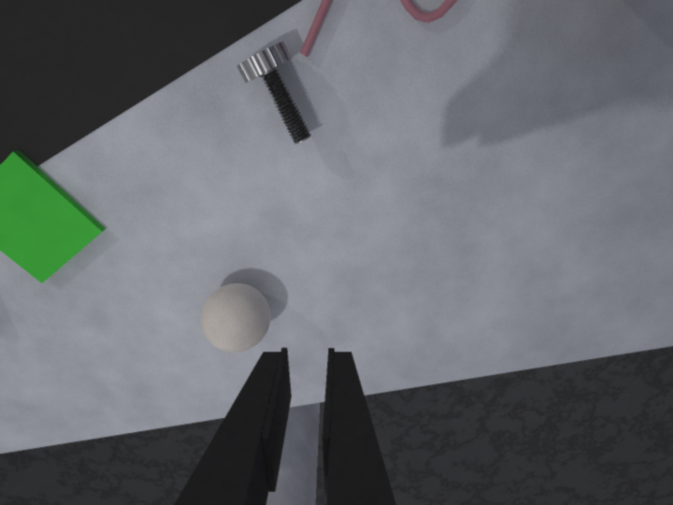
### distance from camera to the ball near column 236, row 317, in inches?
8.7

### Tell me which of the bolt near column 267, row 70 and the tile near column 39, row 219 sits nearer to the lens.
bolt

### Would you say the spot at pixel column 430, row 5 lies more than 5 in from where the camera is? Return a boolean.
True

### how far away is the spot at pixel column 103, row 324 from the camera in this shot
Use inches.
10.5

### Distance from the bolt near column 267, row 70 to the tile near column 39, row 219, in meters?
0.157

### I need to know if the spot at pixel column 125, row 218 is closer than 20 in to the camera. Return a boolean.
True

